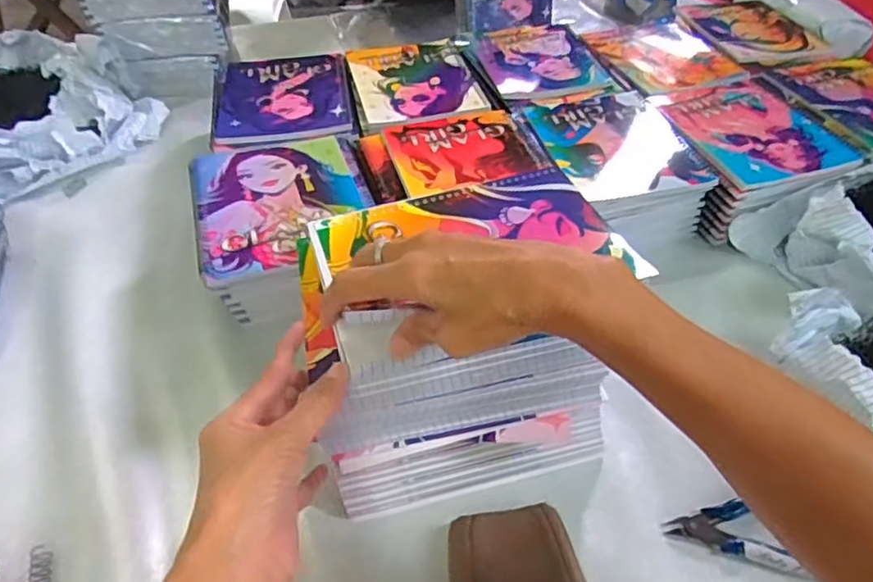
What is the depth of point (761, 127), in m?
0.717
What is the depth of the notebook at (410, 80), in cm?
82.1
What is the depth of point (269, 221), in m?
0.615
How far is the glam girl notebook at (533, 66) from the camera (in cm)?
86.2
